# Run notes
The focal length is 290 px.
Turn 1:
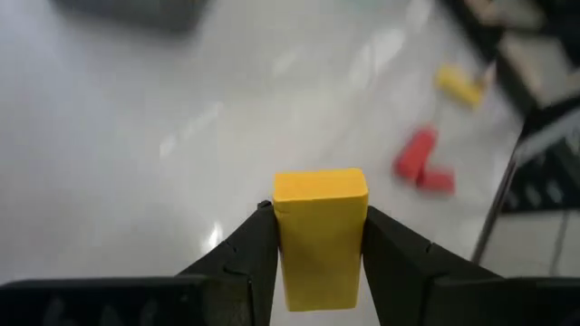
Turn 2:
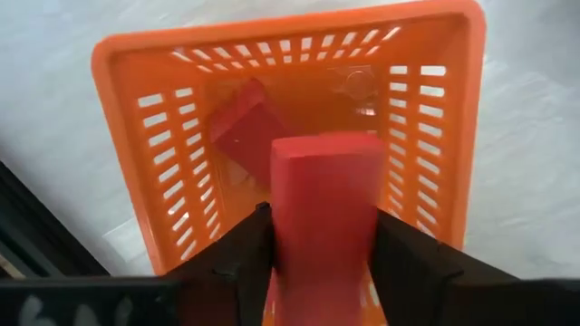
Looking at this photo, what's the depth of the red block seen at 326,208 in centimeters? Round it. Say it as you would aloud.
Eight centimetres
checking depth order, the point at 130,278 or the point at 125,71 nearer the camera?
The point at 130,278
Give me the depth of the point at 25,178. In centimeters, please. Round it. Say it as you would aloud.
Sixteen centimetres
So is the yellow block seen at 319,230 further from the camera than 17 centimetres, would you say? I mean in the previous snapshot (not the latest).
Nope
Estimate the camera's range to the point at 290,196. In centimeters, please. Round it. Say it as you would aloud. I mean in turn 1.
Nine centimetres
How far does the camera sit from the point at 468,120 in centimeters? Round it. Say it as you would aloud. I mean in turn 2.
Nine centimetres
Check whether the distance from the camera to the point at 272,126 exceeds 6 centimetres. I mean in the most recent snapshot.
Yep
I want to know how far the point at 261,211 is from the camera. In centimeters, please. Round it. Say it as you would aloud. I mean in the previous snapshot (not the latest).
Ten centimetres
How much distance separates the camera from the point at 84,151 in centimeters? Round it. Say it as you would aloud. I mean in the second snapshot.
Sixteen centimetres
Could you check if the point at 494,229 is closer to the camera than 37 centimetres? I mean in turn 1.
Nope
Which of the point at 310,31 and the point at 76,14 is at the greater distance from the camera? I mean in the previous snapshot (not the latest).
The point at 310,31
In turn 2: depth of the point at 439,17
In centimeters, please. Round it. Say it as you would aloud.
Eight centimetres
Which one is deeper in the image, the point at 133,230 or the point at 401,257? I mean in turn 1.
The point at 133,230
